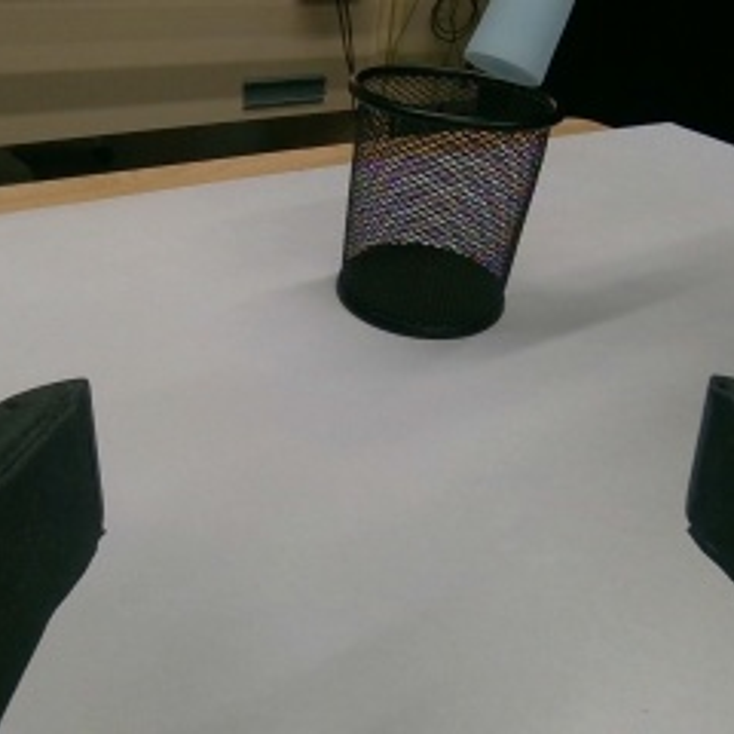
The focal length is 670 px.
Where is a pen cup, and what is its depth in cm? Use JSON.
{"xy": [454, 126], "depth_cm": 24.8}
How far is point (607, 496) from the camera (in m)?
0.228
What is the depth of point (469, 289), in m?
0.294
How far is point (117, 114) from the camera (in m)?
1.382
